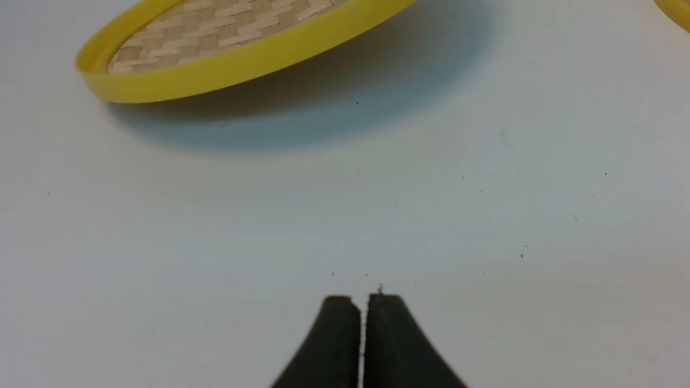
Question: Distance from camera: which is greater, the spot at column 255, row 145 or the spot at column 484, row 261?
Answer: The spot at column 255, row 145

Question: What distance is the bare white table located at column 170, row 259 from the camera at? (Use "not visible" if it's out of view.)
Answer: 0.320m

Question: The spot at column 565, row 347 and the spot at column 21, row 47: which is further from the camera?
Answer: The spot at column 21, row 47

